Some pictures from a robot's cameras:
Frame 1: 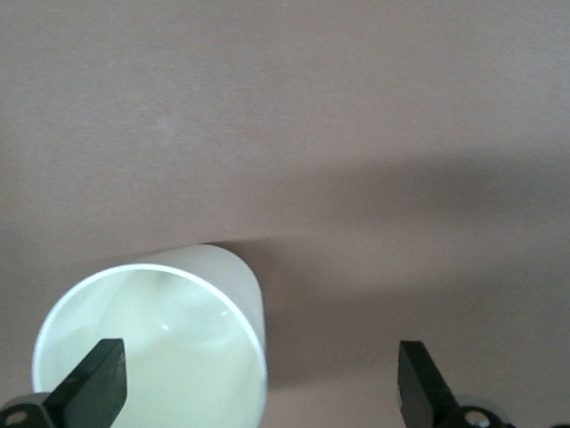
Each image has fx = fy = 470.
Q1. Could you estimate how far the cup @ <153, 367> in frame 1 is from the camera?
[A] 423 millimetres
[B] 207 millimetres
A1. B

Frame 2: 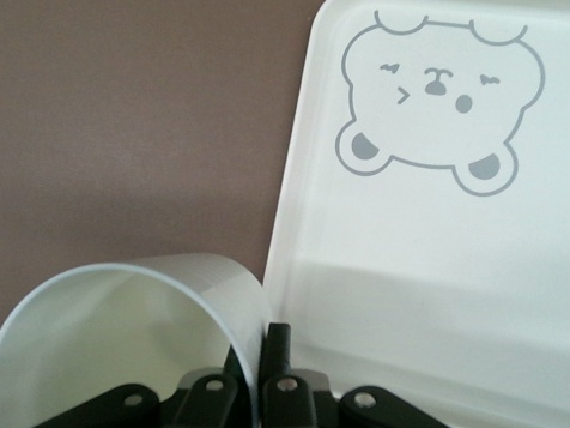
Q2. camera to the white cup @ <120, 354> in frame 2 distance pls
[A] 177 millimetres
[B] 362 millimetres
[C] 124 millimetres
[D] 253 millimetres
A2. A

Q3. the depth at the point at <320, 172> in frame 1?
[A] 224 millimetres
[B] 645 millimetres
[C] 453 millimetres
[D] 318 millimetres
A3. A

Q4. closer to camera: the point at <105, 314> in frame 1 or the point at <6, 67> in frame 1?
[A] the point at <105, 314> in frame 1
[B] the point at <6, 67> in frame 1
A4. A

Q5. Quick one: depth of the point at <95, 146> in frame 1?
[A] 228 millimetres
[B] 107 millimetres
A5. A

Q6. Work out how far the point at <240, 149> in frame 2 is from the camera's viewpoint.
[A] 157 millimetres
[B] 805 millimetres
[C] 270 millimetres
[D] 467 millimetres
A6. C

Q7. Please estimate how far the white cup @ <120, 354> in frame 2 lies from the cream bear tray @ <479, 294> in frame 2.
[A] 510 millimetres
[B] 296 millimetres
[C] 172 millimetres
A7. C

